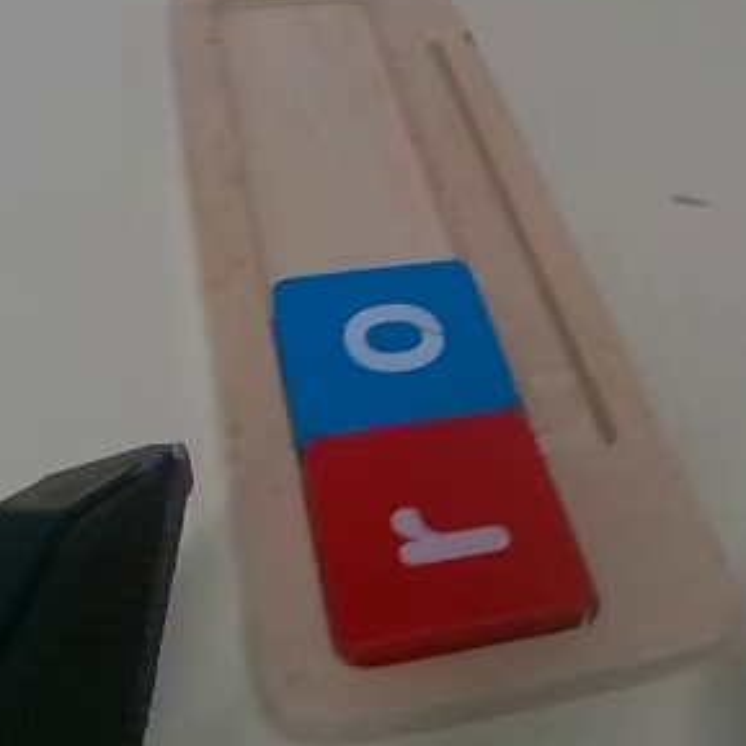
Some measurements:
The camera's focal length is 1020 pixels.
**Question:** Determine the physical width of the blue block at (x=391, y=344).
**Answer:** 2.9 cm

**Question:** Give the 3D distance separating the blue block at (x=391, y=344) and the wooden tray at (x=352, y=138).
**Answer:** 6.0 cm

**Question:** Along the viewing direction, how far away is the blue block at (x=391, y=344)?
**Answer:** 13.9 cm

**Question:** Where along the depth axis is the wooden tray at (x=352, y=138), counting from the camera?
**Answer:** 18.5 cm

